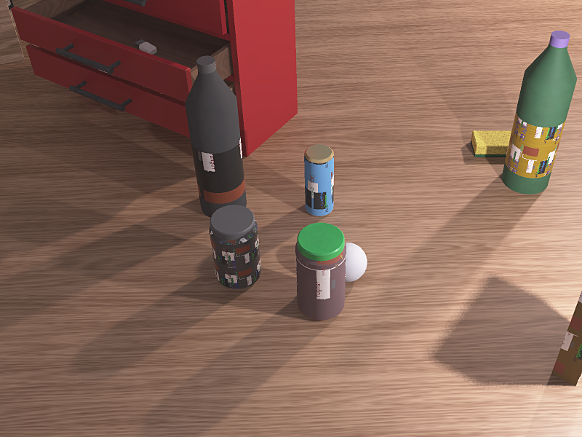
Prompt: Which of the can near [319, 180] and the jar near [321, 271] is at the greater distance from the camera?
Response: can

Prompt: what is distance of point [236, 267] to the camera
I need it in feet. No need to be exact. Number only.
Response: 4

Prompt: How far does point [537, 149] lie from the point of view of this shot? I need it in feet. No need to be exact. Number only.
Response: 4

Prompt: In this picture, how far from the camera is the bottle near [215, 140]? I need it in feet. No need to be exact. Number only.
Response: 4

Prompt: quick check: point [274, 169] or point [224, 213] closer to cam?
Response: point [224, 213]

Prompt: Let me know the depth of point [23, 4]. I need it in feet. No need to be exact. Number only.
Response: 7

